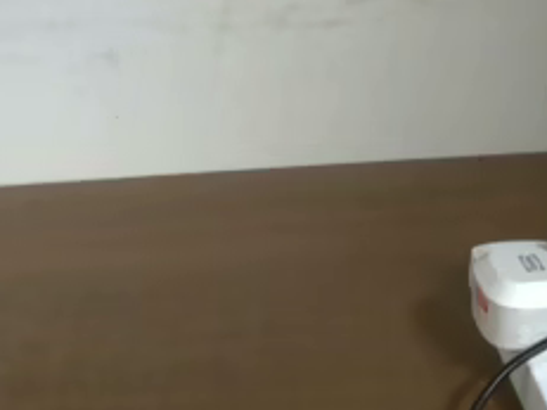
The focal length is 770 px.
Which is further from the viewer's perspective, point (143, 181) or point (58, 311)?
point (143, 181)

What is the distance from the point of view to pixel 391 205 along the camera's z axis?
0.56 metres

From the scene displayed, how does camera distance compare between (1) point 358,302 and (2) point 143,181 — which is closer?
(1) point 358,302

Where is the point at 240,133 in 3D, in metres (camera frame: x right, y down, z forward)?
(-0.027, -0.056, 0.621)

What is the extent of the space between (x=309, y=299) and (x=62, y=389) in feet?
0.49

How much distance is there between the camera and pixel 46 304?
1.519 ft

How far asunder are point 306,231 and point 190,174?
0.464ft

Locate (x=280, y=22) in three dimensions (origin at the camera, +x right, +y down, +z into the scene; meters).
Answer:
(0.005, -0.135, 0.586)

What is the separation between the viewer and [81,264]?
504mm

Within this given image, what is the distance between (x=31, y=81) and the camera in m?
0.59

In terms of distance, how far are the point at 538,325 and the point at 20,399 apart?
25.5cm

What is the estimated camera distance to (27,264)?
1.665 ft

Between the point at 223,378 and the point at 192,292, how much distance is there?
0.09 meters

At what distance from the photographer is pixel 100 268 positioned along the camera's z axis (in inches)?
19.65

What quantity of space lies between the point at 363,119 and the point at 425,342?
0.26m

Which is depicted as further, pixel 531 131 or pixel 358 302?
pixel 531 131

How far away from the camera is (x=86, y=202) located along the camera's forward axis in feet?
1.94

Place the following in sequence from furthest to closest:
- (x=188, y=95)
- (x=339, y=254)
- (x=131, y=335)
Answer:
1. (x=188, y=95)
2. (x=339, y=254)
3. (x=131, y=335)

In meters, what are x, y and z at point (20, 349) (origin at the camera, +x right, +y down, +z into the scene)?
(-0.141, 0.081, 0.421)

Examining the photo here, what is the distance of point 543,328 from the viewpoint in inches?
13.71

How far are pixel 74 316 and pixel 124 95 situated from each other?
214mm

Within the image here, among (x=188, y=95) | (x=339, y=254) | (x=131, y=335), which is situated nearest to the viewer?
(x=131, y=335)

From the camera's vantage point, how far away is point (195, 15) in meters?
0.58
